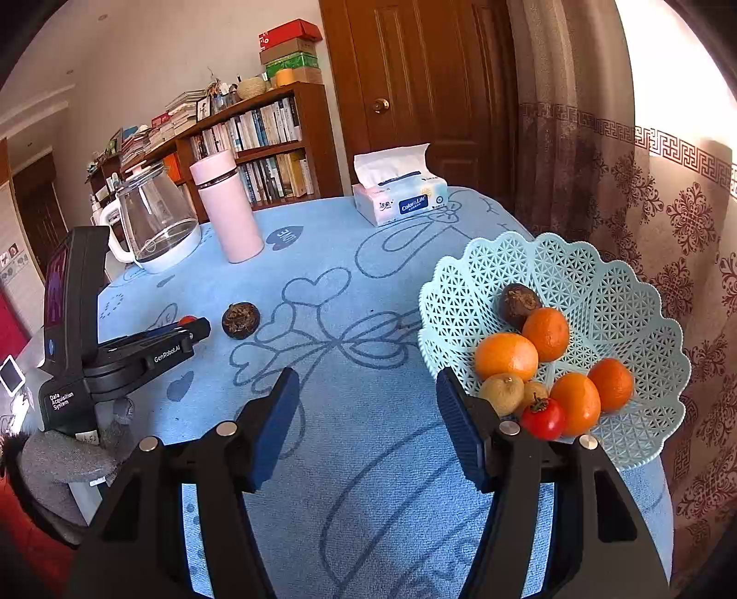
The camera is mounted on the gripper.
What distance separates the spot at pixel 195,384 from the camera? 22 cm
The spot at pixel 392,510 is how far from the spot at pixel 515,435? 10 cm
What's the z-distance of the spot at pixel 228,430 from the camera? 7 cm
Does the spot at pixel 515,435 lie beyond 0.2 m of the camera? no
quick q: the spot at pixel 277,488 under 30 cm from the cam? yes
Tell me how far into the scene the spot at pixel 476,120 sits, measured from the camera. 94 cm
